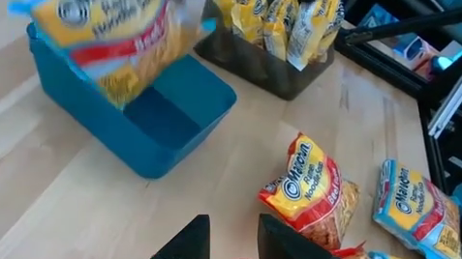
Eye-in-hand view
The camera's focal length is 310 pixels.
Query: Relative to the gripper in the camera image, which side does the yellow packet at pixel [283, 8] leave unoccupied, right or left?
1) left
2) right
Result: 1
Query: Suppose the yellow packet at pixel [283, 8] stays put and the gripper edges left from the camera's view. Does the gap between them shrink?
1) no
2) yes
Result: 1
